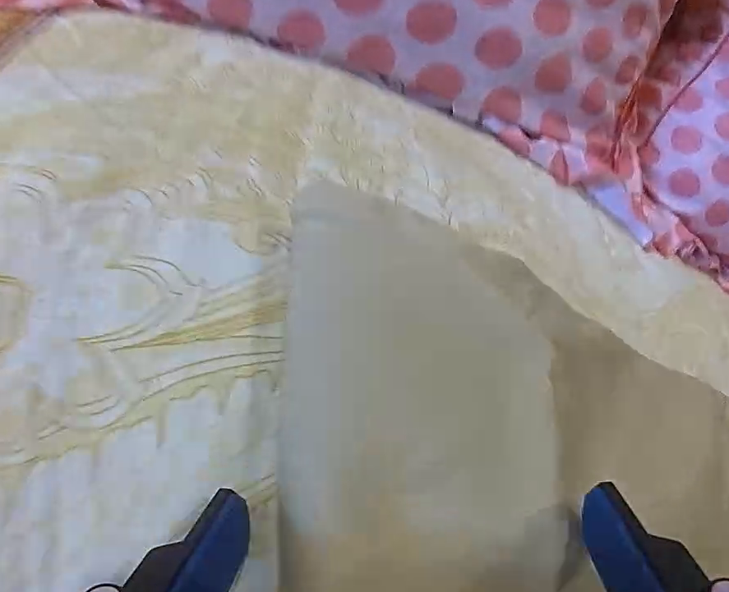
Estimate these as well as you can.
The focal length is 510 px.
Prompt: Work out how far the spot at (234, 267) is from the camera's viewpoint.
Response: 163 mm

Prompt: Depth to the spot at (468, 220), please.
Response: 241 mm

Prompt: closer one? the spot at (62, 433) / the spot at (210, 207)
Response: the spot at (62, 433)

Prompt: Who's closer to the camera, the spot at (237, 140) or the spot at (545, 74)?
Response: the spot at (237, 140)

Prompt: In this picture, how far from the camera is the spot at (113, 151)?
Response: 172 mm

